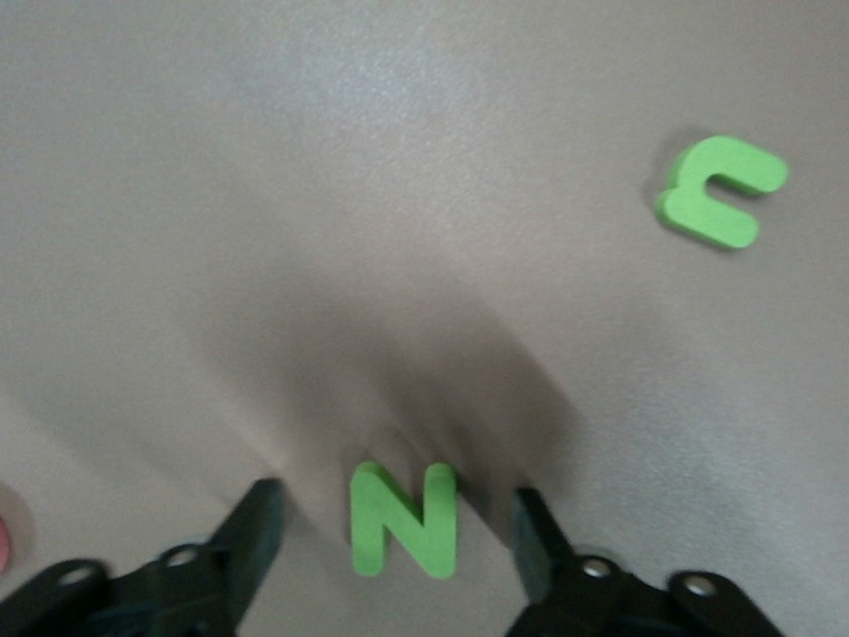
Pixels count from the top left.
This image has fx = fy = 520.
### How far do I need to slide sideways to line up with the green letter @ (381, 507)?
Left by 0.3 cm

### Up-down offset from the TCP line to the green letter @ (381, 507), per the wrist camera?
Up by 1.3 cm

